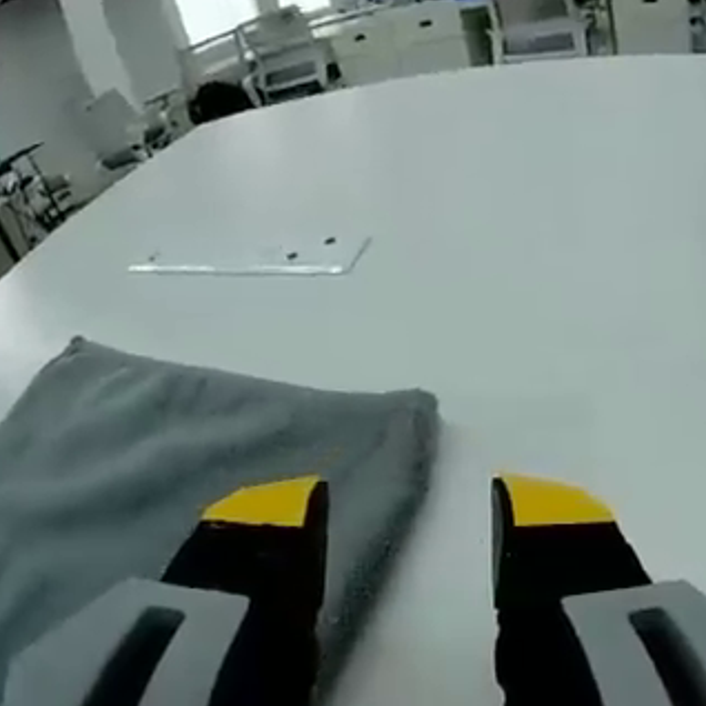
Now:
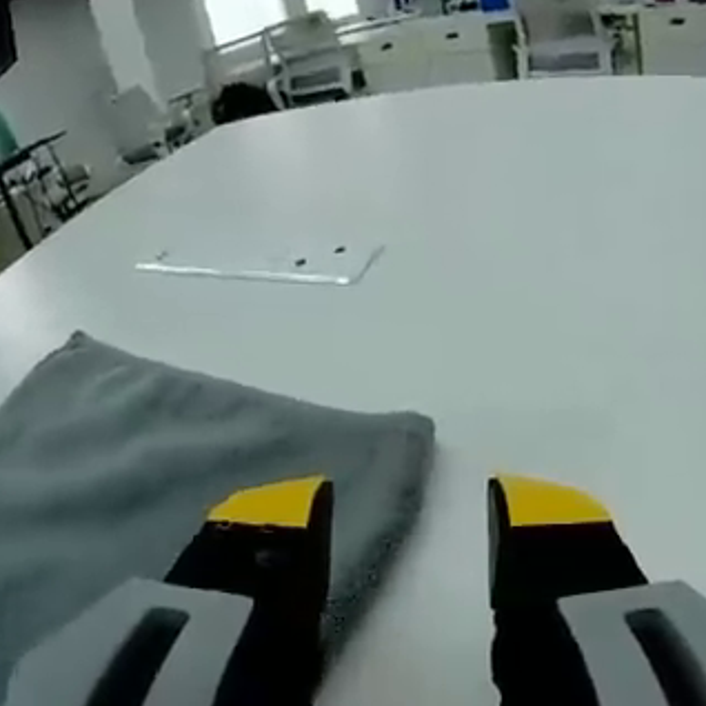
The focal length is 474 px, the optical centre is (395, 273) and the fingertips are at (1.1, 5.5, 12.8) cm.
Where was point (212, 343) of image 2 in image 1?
[215, 339]
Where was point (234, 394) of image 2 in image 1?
[239, 387]
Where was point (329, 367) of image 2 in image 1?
[332, 355]
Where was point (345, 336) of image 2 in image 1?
[344, 324]
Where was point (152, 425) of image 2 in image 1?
[160, 423]
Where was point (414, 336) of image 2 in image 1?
[411, 320]
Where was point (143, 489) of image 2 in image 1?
[153, 488]
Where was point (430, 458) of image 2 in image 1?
[435, 438]
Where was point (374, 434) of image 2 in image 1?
[382, 415]
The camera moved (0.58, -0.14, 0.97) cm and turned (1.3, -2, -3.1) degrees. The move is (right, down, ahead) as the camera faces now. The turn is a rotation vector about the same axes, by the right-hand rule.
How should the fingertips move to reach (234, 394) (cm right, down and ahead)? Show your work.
Match in image 1: (239, 387)
Lens distortion: small
With the camera's turn undone = (239, 387) rotated by (-1.3, 2, 3.1) degrees = (250, 389)
Parallax in x = 250 − 234 = 16 px
Pixels from centre = 250 − 395 = -145 px
Depth = (focal length × move right − pixels from centre × move ahead) / parallax = (474 × 0.58 − (-145) × 0.97) / 16 = (274.92 − (-140.65)) / 16 = 415.57 / 16 = 26.0 cm
Right of the camera ≈ -9.5 cm
Down from the camera ≈ 7.1 cm
Offset = (right, down, depth) − fingertips = (-9.5, 7.1, 26.0) − (1.1, 5.5, 12.8) = (-10.6, 1.6, 13.2) cm
Between the fingers? no
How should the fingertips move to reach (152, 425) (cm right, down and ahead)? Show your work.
Match in image 1: (160, 423)
Lens distortion: noticeable, but triangulation still works here
With the camera's turn undone = (160, 423) rotated by (-1.3, 2, 3.1) degrees = (171, 420)
Parallax in x = 171 − 152 = 19 px
Pixels from centre = 171 − 395 = -224 px
Depth = (focal length × move right − pixels from centre × move ahead) / parallax = (474 × 0.58 − (-224) × 0.97) / 19 = (274.92 − (-217.28)) / 19 = 492.2 / 19 = 25.9 cm
Right of the camera ≈ -15.4 cm
Down from the camera ≈ 9.6 cm
Offset = (right, down, depth) − fingertips = (-15.4, 9.6, 25.9) − (1.1, 5.5, 12.8) = (-16.5, 4.1, 13.1) cm
Between the fingers? no
